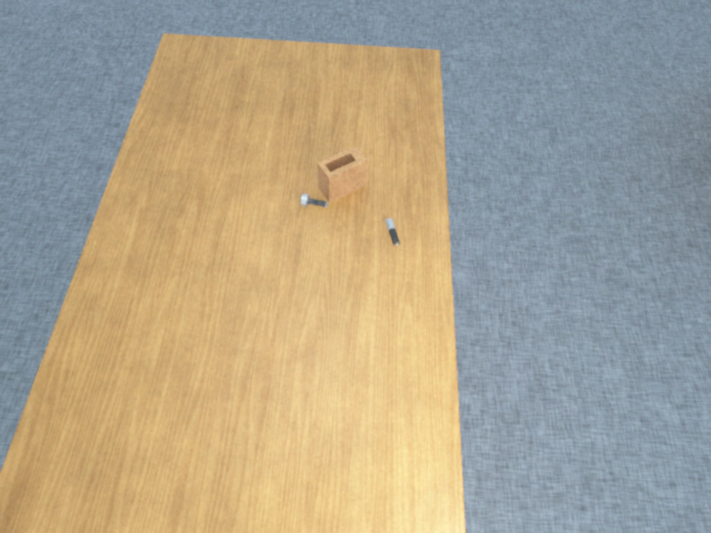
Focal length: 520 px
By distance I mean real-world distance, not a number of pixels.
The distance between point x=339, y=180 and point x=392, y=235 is 11.2 cm.
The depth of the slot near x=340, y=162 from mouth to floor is 2.1 cm.
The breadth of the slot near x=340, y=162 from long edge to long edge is 1.6 cm.
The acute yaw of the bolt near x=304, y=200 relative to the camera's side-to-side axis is 12 degrees.
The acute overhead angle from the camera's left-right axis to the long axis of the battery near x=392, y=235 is 76 degrees.
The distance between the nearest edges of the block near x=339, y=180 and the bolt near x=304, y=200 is 0.5 cm.
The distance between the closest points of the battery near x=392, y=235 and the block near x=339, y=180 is 7.4 cm.
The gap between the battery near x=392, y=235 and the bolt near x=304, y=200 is 9.0 cm.
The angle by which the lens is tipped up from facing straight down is 31 degrees.
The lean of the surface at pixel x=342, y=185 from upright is 0 degrees.
